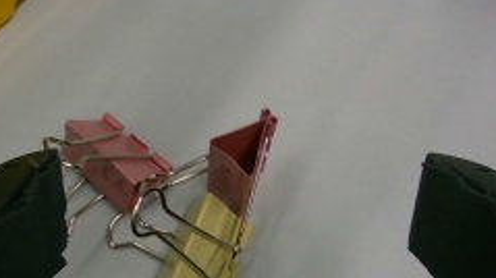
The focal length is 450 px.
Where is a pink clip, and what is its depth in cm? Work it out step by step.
Pixel: (115, 158)
Edge pixels: (76, 121), (146, 188)
Span in the image = √((146 − 76)² + (188 − 121)²) = 97 px
Physical span ≈ 4.1 cm
Distance from the camera = focal length × physical span ÷ span in the image = 450 × 4.1 ÷ 97 = 19.0 cm
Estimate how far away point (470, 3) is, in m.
0.250
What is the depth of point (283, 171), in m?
0.202
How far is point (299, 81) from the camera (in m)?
0.224
